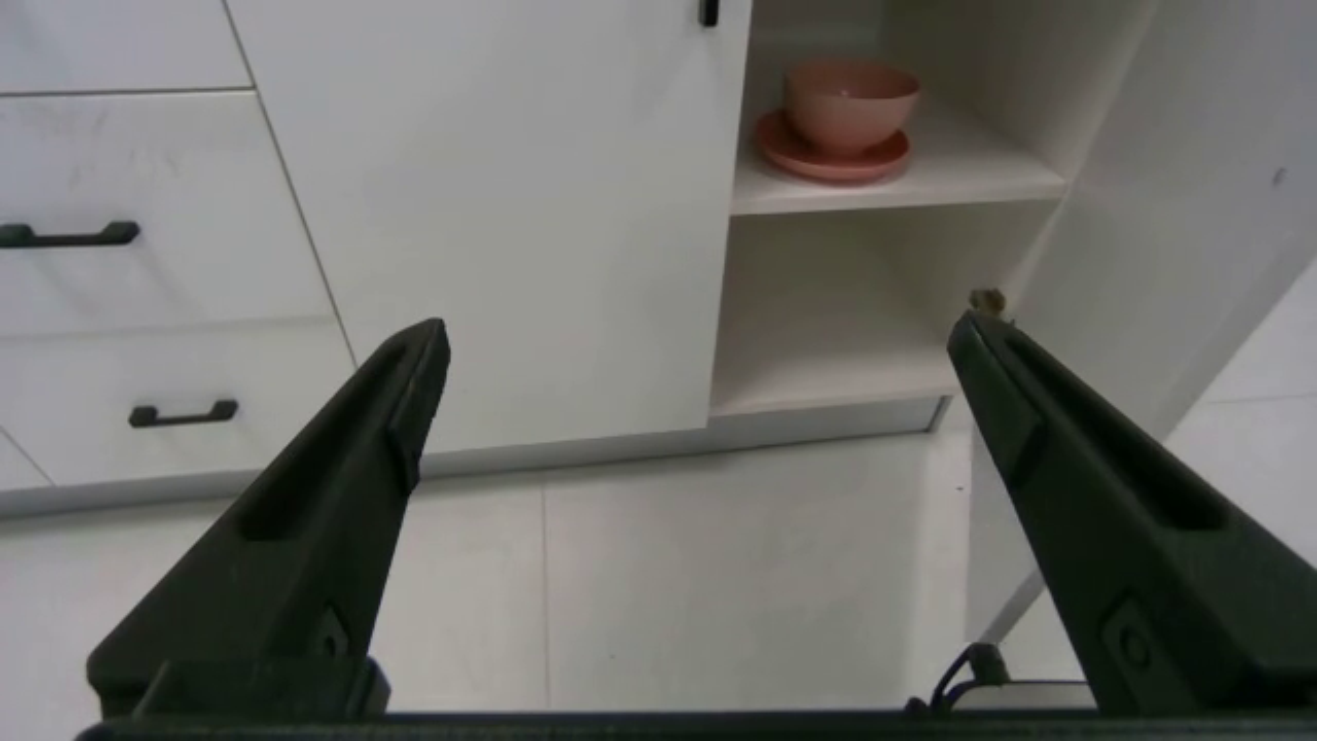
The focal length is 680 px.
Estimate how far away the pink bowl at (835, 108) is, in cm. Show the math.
Real size ≈ 13.1 cm
Edges: (785, 108), (912, 108)
Size in the image = 912 - 785 = 127 px
Distance from the camera = focal length · real size / size in the image = 680 · 13.1 / 127 = 70.1 cm
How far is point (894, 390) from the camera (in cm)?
89.7
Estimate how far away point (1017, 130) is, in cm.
78.5
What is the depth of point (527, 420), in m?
0.797
